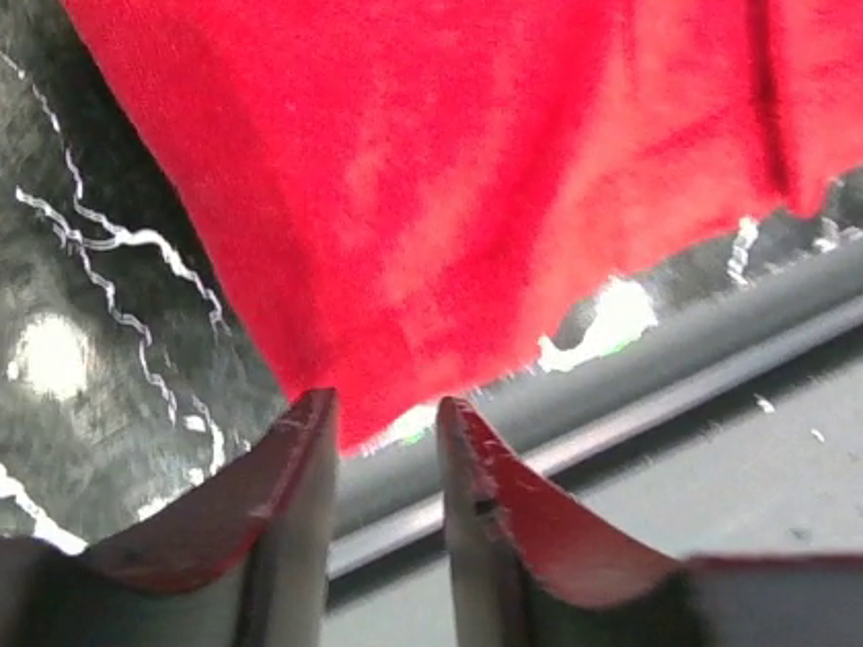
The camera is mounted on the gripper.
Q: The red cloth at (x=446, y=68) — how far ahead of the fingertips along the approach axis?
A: Approx. 1.7 inches.
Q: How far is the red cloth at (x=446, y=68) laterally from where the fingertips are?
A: 0.4 inches right.
